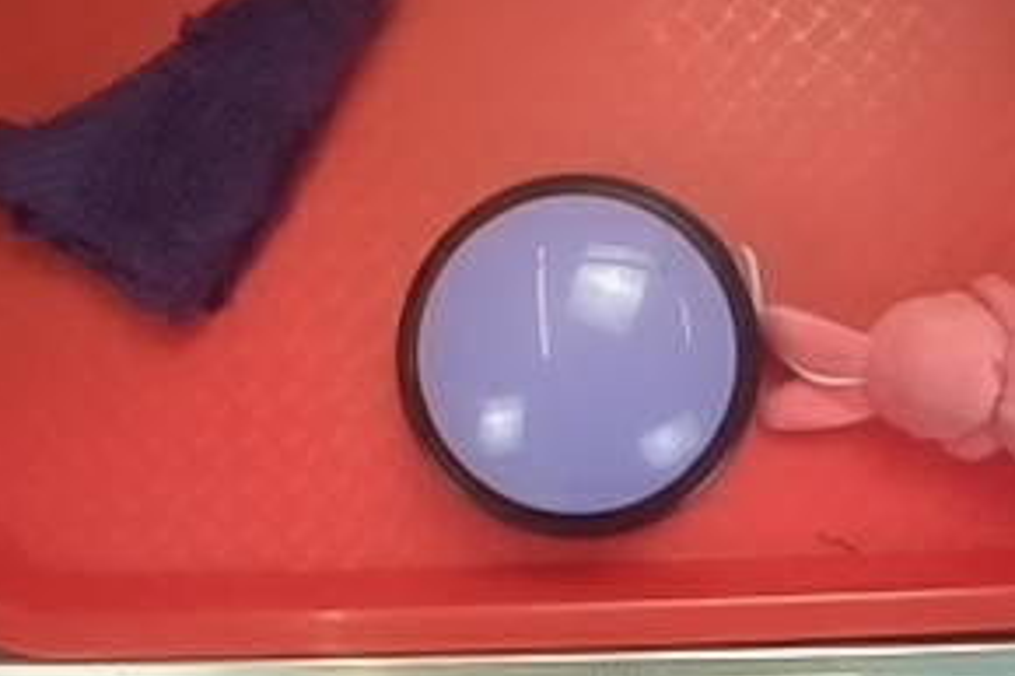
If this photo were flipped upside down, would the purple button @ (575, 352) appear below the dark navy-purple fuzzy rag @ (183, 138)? no
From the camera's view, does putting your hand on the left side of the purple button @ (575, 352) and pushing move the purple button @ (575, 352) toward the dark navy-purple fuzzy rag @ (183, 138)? no
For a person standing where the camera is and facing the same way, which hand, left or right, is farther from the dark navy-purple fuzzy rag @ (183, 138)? right
